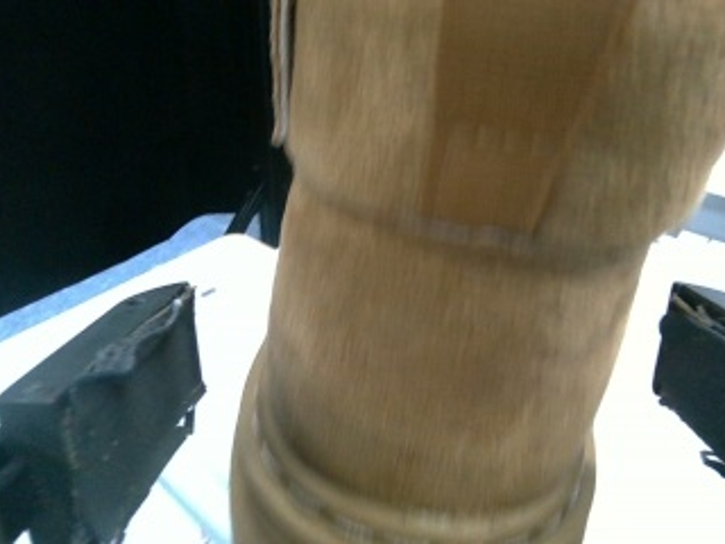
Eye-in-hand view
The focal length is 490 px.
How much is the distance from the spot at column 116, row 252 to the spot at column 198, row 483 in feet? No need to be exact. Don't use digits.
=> Four feet
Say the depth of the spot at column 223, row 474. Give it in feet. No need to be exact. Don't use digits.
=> One foot
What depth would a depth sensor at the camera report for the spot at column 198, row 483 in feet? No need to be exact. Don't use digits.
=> One foot
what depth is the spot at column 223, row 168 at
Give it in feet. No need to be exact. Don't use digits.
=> Five feet
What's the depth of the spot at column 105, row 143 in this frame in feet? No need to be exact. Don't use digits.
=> Four feet
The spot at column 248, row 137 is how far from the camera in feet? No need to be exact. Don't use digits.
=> Five feet
